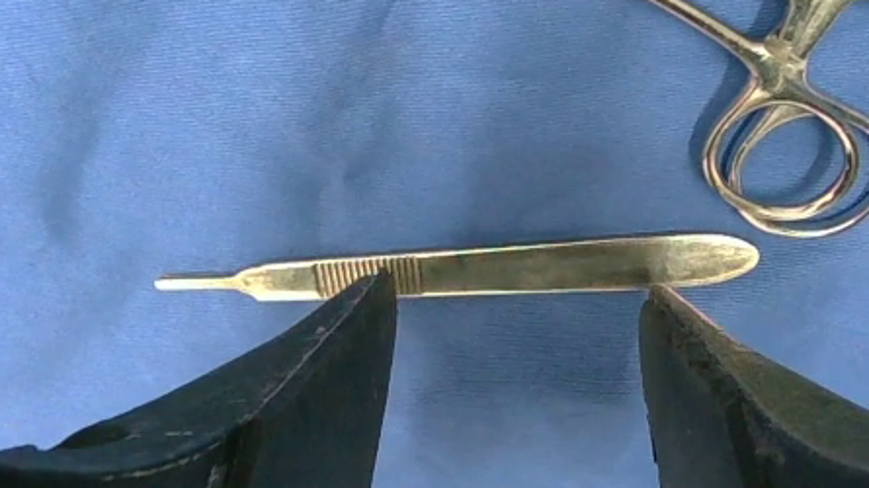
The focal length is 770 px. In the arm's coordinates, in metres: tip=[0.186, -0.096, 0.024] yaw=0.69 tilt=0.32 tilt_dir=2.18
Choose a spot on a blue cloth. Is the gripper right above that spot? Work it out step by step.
Blue cloth: at (213, 43)
Spot straight below the gripper: (513, 285)
Gap right in the image ≈ -0.050 m
Gap up in the image ≈ 0.051 m
Image right, in the arm's axes = (cos(yaw), sin(yaw)) = (cos(0.69), sin(0.69)) = (0.771, 0.637)
Image up, in the arm's axes = (-sin(yaw), cos(yaw)) = (-0.637, 0.771)
Move = gap right * image right + gap up * image up = -0.050 * (0.771, 0.637) + 0.051 * (-0.637, 0.771) = (-0.071, 0.007) m
Goal = tip + move = (0.186, -0.096) + (-0.071, 0.007) = (0.115, -0.089) m
Length of the move = sqrt((-0.071)^2 + 0.007^2) = 0.071 m
Lined up (within 0.02 m)? 0.071 >= 0.02, so no
